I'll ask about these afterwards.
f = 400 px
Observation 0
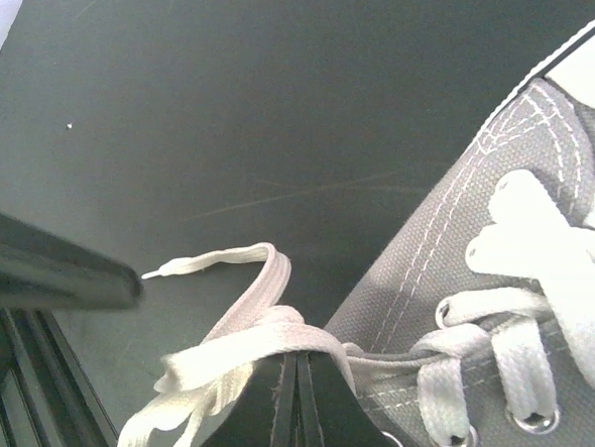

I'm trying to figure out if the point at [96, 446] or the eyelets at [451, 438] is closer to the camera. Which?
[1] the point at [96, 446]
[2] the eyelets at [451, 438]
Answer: [2] the eyelets at [451, 438]
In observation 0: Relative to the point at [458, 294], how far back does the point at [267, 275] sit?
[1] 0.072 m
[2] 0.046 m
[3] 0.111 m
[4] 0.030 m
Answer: [2] 0.046 m
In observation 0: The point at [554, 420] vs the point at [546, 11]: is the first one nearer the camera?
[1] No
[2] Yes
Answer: [2] Yes
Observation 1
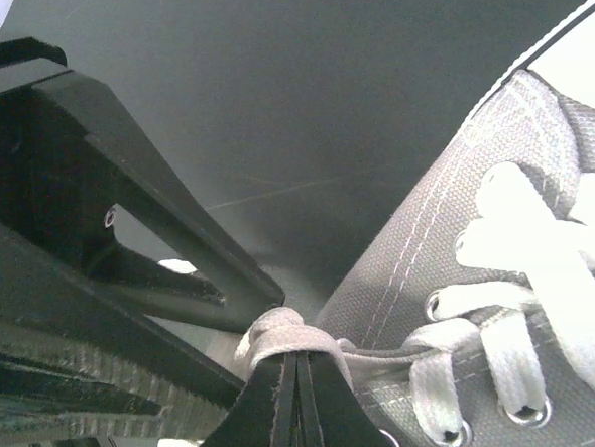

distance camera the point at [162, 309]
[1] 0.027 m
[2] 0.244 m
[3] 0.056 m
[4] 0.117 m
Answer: [4] 0.117 m
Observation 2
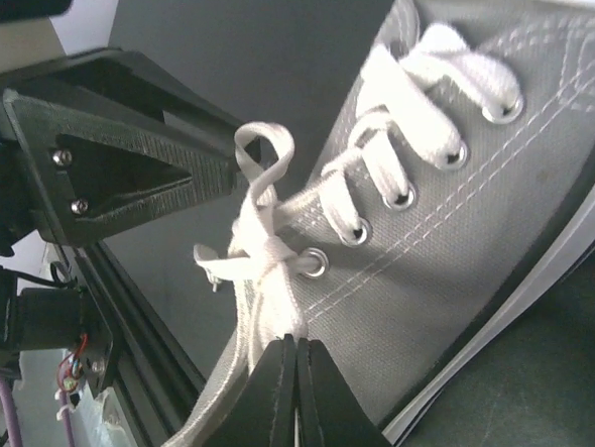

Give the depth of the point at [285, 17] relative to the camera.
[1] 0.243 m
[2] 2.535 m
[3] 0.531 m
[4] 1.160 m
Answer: [1] 0.243 m
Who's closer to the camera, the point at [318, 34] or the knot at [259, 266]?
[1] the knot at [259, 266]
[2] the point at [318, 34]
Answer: [1] the knot at [259, 266]
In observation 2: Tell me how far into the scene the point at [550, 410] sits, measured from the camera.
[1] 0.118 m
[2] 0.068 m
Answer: [1] 0.118 m
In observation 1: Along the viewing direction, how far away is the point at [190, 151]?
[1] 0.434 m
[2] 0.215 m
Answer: [2] 0.215 m
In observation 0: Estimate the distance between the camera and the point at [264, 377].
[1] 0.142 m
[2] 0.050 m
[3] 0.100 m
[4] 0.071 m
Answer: [4] 0.071 m
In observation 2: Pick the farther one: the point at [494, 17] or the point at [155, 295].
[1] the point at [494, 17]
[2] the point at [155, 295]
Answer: [2] the point at [155, 295]
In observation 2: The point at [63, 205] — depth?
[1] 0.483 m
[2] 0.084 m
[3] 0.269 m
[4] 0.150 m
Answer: [4] 0.150 m
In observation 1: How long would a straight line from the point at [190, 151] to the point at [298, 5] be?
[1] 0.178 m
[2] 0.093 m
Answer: [2] 0.093 m
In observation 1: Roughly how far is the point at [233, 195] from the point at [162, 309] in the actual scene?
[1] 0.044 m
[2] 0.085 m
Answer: [2] 0.085 m
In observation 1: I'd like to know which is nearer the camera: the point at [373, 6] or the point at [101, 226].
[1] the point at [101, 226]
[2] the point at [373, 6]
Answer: [1] the point at [101, 226]
